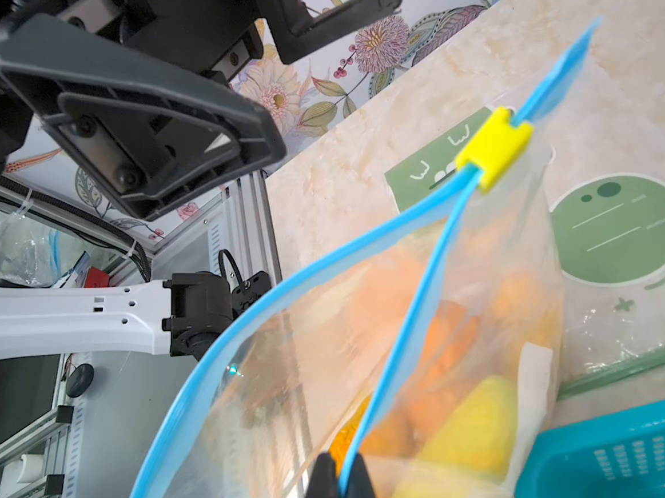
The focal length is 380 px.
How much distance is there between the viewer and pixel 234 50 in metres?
0.179

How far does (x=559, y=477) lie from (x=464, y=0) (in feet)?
1.939

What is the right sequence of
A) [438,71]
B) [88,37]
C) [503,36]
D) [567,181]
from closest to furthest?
[88,37], [567,181], [503,36], [438,71]

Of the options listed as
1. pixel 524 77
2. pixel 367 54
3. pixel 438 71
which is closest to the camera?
pixel 524 77

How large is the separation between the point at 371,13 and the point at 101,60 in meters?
0.098

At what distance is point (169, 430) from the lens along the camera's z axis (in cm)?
10.4

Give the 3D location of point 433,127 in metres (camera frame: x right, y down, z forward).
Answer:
(0.134, -0.149, 0.506)

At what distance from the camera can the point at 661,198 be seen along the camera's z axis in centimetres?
33.0

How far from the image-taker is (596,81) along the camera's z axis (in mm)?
403

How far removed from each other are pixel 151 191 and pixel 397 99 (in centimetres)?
50.0

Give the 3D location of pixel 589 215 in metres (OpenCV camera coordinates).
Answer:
(0.247, -0.030, 0.358)

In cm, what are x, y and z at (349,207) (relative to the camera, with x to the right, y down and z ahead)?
(2.4, -5.4, 54.0)

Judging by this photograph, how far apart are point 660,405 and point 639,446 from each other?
34mm

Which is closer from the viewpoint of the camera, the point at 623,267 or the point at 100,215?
the point at 623,267

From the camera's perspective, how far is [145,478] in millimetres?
101

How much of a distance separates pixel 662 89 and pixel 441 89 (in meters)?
0.242

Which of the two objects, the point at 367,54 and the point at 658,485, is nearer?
the point at 658,485

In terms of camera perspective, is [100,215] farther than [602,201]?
Yes

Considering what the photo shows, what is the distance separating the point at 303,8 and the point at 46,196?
25.82 inches

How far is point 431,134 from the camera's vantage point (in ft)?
1.652

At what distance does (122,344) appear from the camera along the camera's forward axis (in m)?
0.404

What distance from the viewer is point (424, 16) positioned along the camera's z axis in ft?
1.900

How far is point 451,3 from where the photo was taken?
57.5 cm
